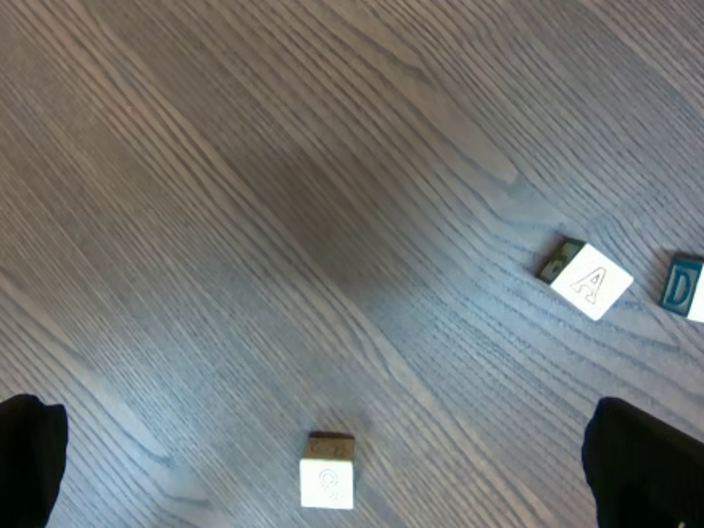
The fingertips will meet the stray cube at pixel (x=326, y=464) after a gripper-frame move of one centimetre right, eighteen centimetres down and fourteen centimetres forward.
